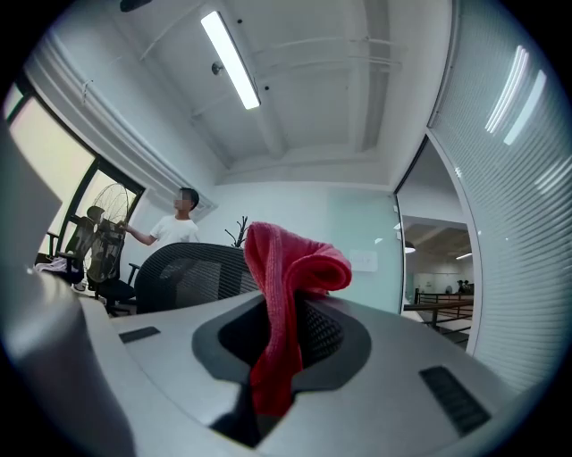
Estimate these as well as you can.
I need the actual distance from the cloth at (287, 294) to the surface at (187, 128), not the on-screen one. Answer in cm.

294.8 centimetres

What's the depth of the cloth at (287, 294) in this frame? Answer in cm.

8.8 centimetres

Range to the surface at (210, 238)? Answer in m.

2.004 metres

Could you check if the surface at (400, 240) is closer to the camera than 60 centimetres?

nope

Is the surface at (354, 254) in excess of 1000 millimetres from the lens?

yep

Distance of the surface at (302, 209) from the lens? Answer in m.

1.740 metres

